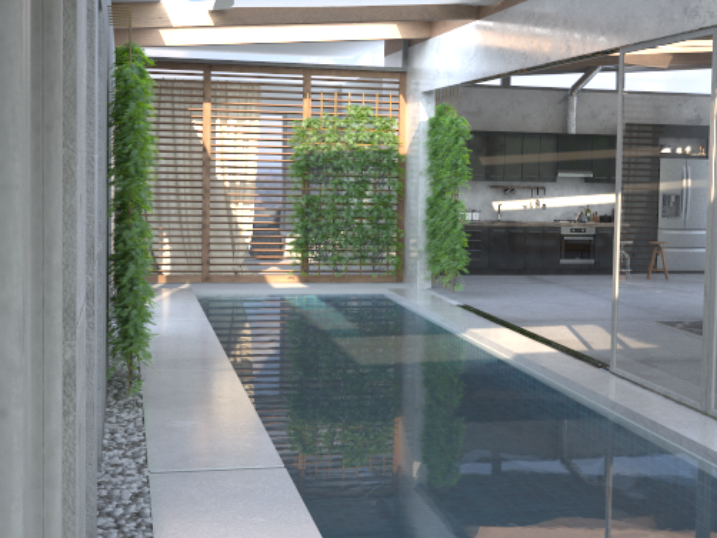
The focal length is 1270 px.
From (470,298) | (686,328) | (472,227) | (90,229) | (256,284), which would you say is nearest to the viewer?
(90,229)

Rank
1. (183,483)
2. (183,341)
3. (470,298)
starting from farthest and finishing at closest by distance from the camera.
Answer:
(470,298) → (183,341) → (183,483)

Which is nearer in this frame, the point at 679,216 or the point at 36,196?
the point at 36,196

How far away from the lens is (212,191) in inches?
735

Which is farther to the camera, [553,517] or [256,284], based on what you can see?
[256,284]

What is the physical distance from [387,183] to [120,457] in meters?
11.3

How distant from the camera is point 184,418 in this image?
848 centimetres

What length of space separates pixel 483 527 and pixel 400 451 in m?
1.69

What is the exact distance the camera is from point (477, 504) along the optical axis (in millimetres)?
6645

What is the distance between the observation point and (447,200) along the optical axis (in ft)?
54.9

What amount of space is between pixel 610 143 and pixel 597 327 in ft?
24.8

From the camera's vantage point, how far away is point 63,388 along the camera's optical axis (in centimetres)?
325

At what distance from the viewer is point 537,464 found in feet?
24.7

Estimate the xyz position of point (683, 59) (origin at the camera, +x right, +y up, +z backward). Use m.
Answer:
(2.40, 1.55, -9.17)

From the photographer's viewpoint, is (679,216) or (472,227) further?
(472,227)

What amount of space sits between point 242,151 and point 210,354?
7.28 meters

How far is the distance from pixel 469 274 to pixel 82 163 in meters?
16.6

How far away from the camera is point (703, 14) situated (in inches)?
346

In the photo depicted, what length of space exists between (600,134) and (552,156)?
0.91m

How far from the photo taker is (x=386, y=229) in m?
18.4

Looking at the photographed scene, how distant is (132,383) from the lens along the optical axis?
9.81 m

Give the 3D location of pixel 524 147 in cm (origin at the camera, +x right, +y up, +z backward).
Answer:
(268, 196, -2025)

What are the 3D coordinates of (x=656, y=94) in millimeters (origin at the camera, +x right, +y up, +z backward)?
(2308, 1353, -9652)
